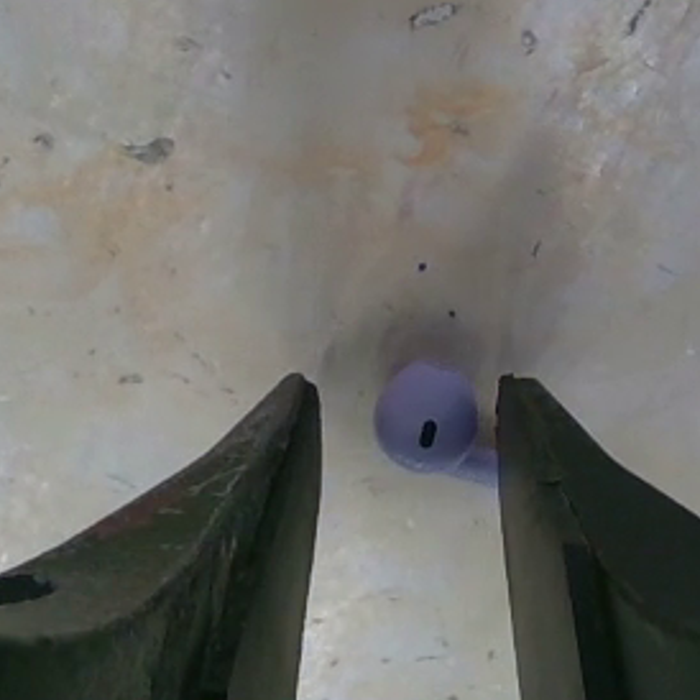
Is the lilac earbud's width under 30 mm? Yes
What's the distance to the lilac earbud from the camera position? 147 mm
